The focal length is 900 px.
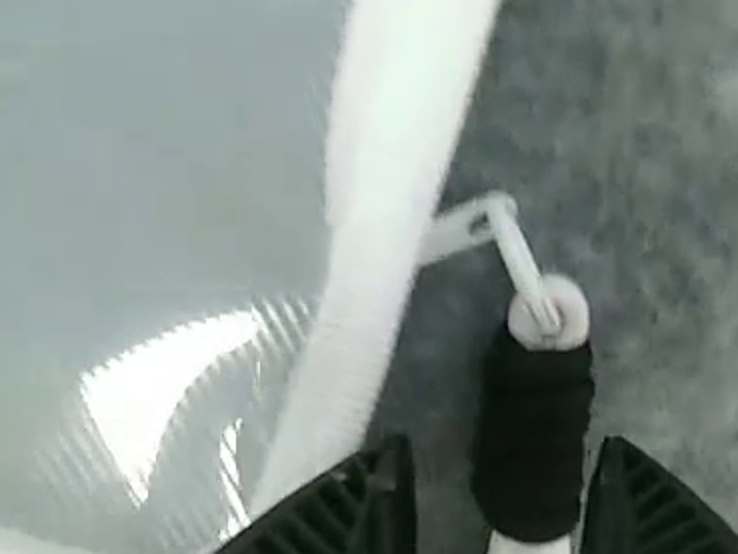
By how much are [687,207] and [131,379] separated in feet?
0.326

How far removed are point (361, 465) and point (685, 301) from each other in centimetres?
6.8

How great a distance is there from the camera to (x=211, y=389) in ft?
0.509

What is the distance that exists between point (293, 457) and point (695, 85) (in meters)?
0.094

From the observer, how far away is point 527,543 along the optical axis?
0.467 feet

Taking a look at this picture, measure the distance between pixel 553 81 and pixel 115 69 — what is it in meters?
0.072

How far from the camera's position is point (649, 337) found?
0.505 feet

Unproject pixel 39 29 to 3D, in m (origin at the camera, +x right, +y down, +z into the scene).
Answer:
(-0.052, -0.040, 0.156)

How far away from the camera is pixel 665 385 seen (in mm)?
154

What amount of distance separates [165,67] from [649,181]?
0.084 meters

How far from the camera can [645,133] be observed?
155 mm

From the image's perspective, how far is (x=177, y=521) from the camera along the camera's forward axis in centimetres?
15.4

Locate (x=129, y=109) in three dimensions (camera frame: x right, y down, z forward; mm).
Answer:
(-39, -27, 156)

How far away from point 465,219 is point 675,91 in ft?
0.144

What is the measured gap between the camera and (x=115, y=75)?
0.513 ft

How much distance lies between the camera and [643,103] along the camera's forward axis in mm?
155

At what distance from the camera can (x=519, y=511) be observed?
5.57 inches

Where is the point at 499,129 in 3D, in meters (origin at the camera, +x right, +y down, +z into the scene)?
(0.022, -0.026, 0.155)
